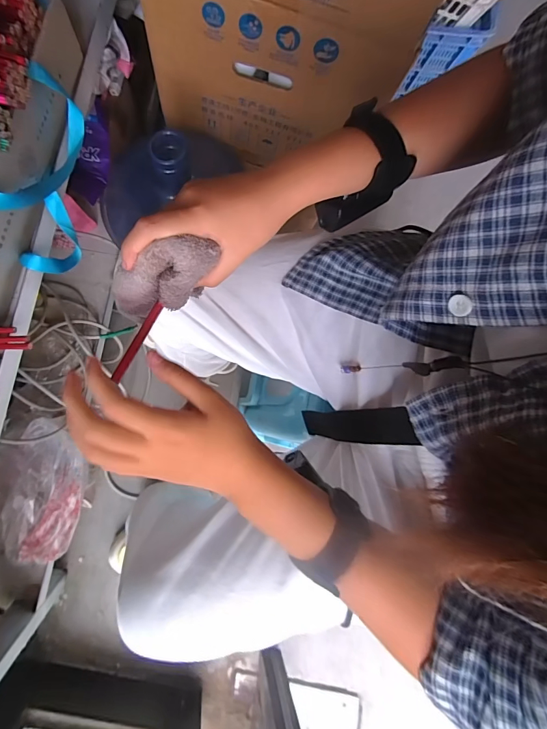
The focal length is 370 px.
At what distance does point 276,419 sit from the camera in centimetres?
67.8

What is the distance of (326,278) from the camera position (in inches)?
15.80

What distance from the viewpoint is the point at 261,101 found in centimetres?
51.9

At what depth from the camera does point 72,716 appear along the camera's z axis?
744 millimetres

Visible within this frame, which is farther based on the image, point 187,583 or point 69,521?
point 69,521

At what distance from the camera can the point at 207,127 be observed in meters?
0.602

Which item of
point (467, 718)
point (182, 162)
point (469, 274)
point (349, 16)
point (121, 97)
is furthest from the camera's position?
point (121, 97)

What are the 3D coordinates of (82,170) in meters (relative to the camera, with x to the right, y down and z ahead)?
(-0.322, -0.329, 0.538)

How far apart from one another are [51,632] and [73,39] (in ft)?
3.725

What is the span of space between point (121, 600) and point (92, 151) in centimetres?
64.8

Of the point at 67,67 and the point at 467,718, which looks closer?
the point at 467,718

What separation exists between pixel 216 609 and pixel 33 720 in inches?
24.95

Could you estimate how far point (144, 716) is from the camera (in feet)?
2.606

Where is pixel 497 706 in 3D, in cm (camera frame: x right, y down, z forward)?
(11.8, 18.5, 26.4)

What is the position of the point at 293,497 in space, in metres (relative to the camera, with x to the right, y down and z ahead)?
(0.008, 0.087, 0.280)

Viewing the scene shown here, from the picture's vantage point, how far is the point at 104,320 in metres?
0.779

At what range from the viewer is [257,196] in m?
0.259

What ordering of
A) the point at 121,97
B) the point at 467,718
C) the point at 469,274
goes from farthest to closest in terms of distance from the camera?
the point at 121,97, the point at 467,718, the point at 469,274

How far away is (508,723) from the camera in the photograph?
0.262 meters

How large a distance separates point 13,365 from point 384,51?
0.569m

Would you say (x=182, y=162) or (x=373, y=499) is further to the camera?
(x=182, y=162)

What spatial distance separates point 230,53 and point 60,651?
1206 mm

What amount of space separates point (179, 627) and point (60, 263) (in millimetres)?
438
